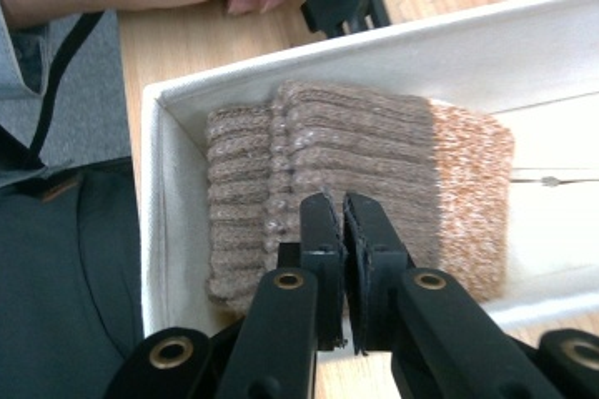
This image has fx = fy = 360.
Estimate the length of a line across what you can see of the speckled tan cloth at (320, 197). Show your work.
True size ≈ 12.6 cm
Endpoints: (210, 197), (506, 197)
Size in the image = 506 − 210 = 296 px
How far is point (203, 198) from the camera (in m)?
0.173
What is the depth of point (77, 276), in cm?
25.8
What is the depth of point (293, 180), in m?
0.131
